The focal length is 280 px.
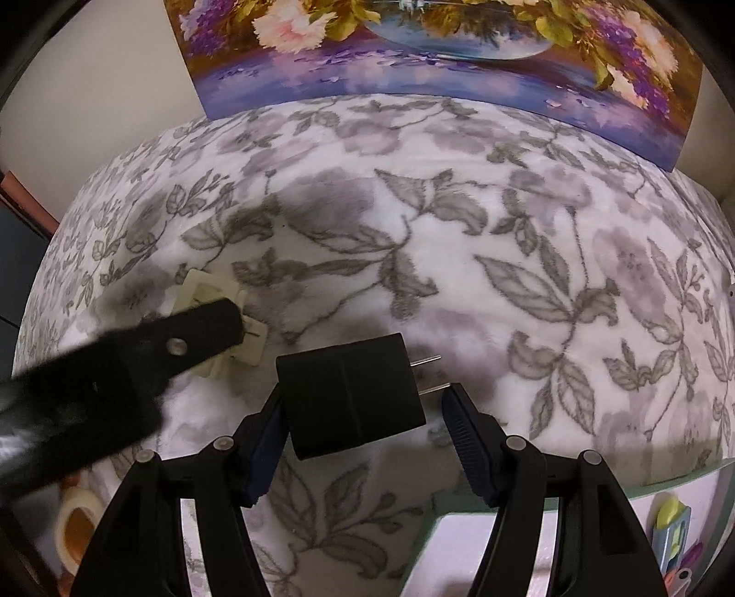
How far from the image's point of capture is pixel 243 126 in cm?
23.0

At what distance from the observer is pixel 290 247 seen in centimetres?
15.7

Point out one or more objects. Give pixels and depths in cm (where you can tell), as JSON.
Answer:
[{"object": "black plug adapter", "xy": [354, 395], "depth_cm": 10.3}, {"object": "green-edged box", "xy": [460, 503], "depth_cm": 8.3}, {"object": "tape roll", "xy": [78, 519]}, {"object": "flower painting", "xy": [414, 60]}, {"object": "clip", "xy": [202, 290], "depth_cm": 12.6}]

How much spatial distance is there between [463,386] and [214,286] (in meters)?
0.129

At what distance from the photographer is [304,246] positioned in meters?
0.156

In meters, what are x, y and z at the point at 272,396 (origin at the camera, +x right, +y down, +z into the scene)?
(-0.037, 0.031, 0.103)

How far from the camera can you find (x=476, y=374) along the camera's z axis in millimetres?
118

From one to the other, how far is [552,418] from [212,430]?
0.173 m

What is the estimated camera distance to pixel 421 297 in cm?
13.4

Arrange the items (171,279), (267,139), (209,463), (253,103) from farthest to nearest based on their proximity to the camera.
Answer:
(253,103) > (267,139) > (171,279) > (209,463)

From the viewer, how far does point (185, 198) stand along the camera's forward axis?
20.1 cm

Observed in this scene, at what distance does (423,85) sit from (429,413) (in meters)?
0.273

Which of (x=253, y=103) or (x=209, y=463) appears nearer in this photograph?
(x=209, y=463)

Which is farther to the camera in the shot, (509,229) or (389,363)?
(509,229)

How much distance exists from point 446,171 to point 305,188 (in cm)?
9.2

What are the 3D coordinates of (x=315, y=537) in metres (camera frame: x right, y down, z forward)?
(-0.024, 0.106, 0.102)

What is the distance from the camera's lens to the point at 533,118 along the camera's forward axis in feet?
0.588

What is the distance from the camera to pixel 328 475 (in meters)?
0.114
